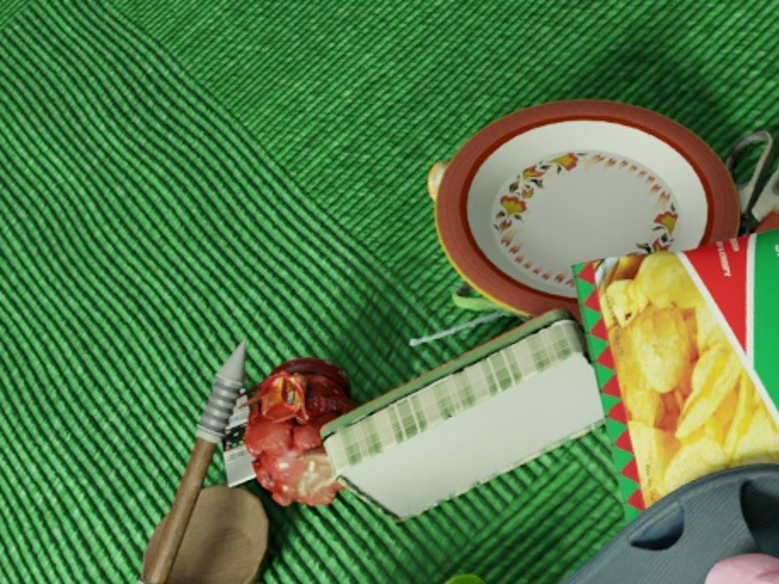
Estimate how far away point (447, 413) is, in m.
1.106
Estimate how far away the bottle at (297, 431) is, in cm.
120.9
